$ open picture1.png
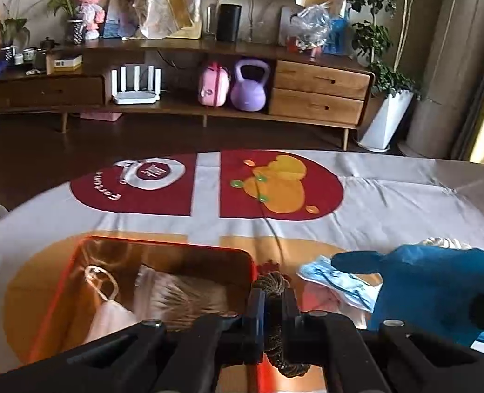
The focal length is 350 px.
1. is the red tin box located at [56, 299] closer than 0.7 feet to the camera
no
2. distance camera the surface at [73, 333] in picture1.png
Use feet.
about 1.0 feet
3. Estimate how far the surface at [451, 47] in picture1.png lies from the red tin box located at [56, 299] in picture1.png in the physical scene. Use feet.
about 6.7 feet
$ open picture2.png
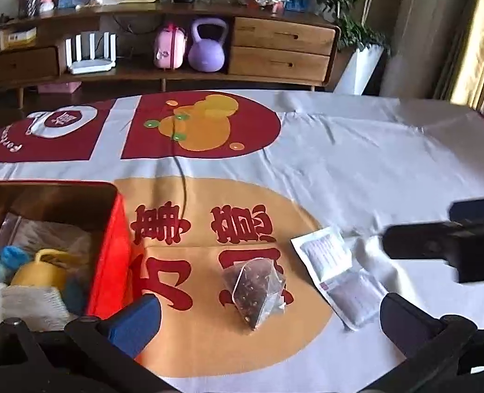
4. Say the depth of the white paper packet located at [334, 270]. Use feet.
about 0.9 feet
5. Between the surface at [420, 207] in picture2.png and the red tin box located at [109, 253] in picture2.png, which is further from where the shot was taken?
the surface at [420, 207] in picture2.png
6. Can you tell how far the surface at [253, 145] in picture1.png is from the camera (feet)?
about 5.8 feet
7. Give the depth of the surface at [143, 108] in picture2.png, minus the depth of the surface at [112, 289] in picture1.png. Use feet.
0.5 feet
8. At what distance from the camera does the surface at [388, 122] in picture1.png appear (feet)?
about 6.0 feet
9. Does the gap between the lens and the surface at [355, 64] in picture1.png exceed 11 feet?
no
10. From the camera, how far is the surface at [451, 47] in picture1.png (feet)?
about 5.1 feet
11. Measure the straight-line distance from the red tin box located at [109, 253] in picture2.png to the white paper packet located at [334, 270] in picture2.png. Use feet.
about 0.6 feet
